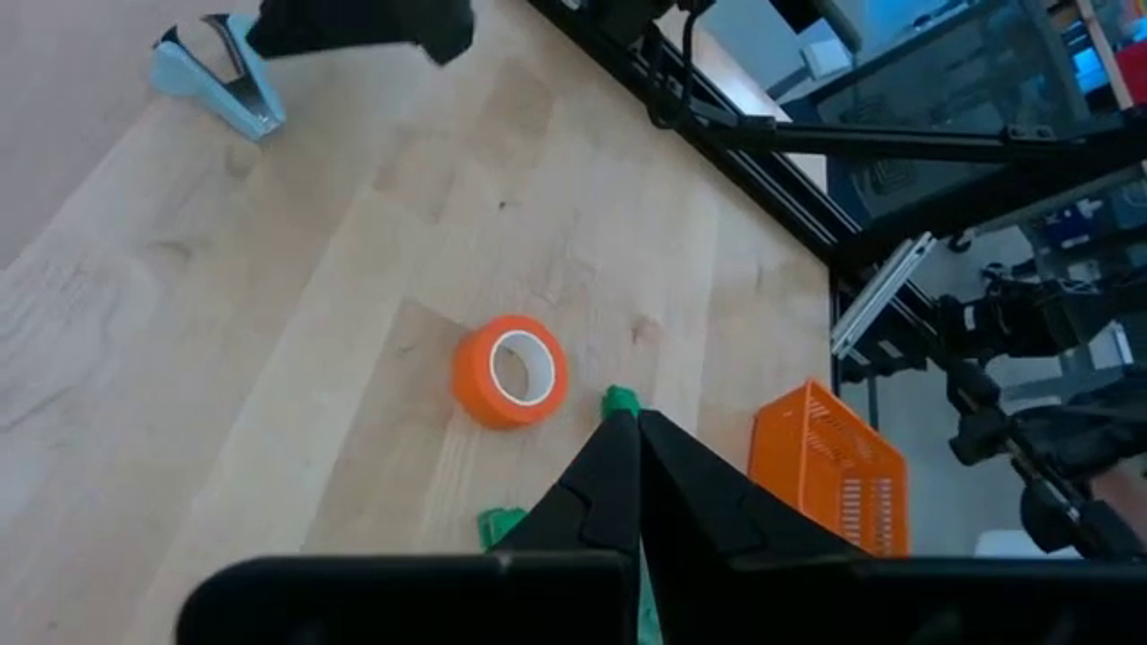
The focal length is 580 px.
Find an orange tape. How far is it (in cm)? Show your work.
Location: (499, 411)
Opposite edges: (462, 404), (558, 345)
Size in pixels = sqrt((558 - 462)^2 + (404 - 345)^2) = 113 px
Physical size: about 6.4 cm
Depth = focal length * physical size / size in pixels = 580 * 6.4 / 113 = 32.8 cm
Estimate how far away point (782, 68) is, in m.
1.72
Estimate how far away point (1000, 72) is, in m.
1.85
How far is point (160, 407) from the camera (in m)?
0.23
